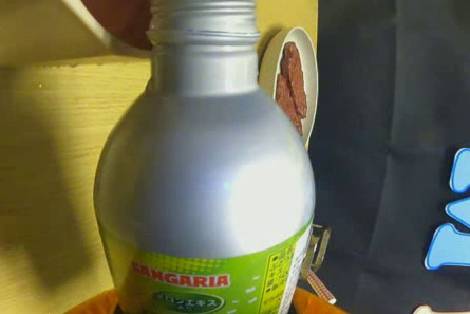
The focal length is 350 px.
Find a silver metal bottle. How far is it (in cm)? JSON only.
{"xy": [204, 183], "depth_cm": 7.5}
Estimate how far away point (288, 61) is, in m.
0.473
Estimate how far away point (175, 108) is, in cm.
8.0
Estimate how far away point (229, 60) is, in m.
0.079
